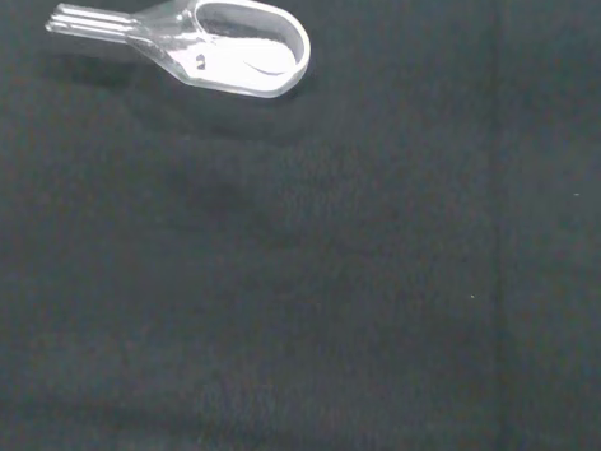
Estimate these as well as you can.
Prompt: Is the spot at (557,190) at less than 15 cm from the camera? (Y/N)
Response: N

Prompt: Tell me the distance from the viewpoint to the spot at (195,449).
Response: 24.5 cm

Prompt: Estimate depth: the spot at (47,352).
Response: 25.9 cm

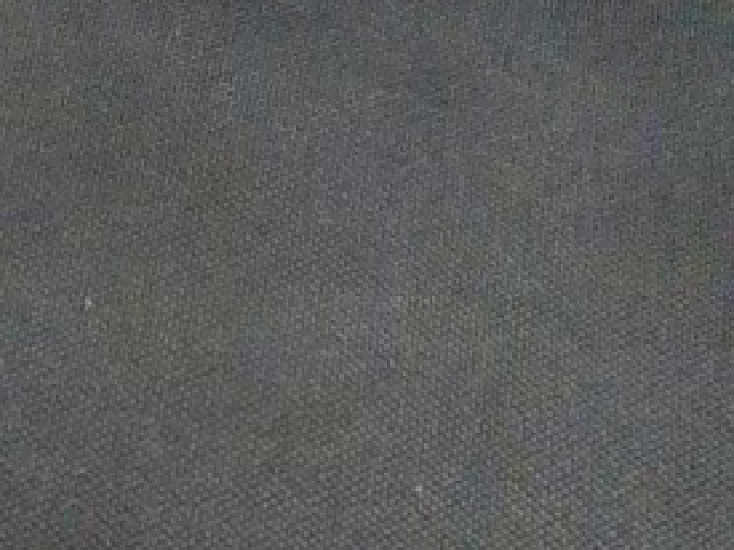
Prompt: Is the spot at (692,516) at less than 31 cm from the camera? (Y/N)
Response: Y

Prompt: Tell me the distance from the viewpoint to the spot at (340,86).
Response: 18.3 cm

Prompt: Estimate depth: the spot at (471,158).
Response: 18.2 cm

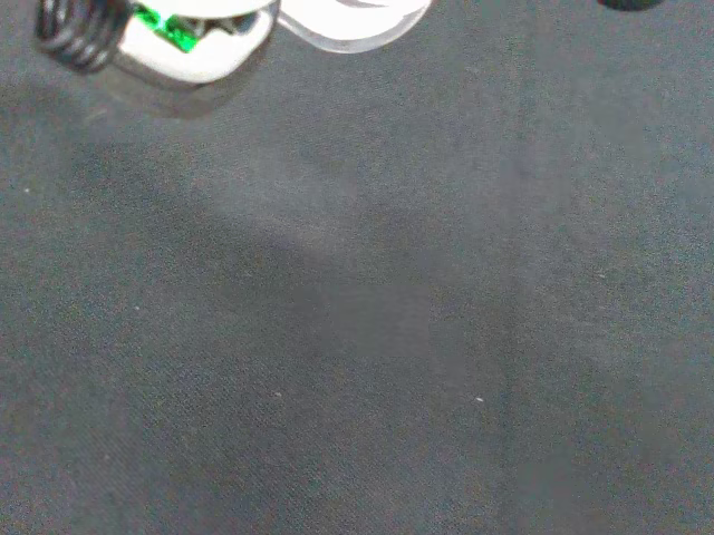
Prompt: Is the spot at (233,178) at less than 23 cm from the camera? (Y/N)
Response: Y

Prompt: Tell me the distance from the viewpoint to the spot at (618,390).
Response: 19.2 cm

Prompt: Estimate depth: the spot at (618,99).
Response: 23.3 cm

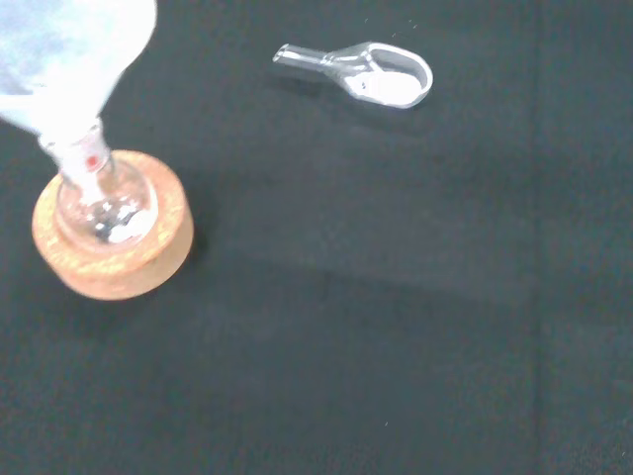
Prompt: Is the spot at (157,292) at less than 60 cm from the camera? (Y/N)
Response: Y

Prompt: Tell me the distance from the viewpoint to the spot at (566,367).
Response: 32.3 cm

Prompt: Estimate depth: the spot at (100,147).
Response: 28.0 cm

